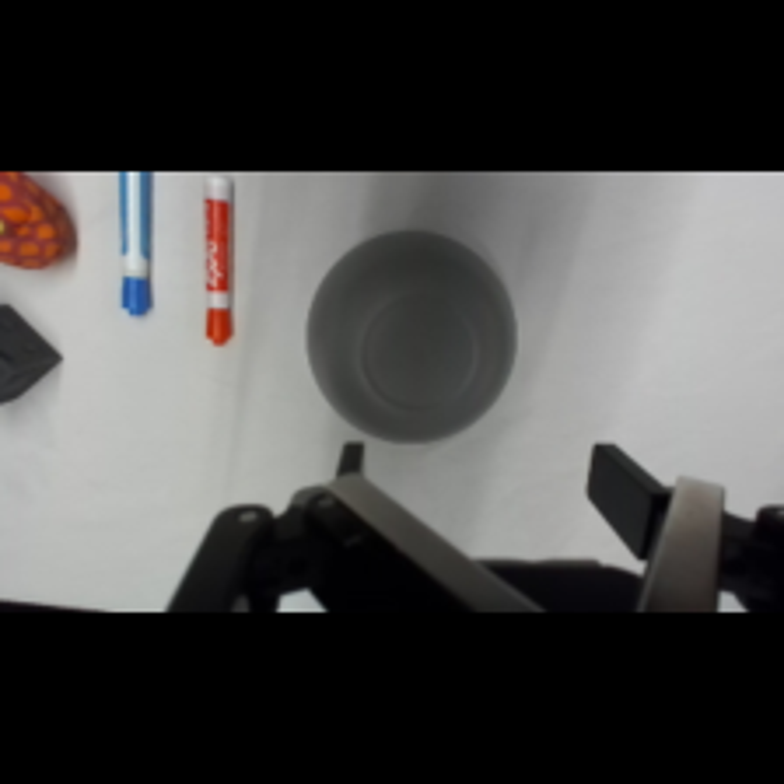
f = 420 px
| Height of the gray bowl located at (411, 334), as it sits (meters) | 0.063 |
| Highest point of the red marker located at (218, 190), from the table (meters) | 0.015 |
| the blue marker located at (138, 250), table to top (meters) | 0.017 |
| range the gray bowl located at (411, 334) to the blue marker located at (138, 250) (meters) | 0.212 |
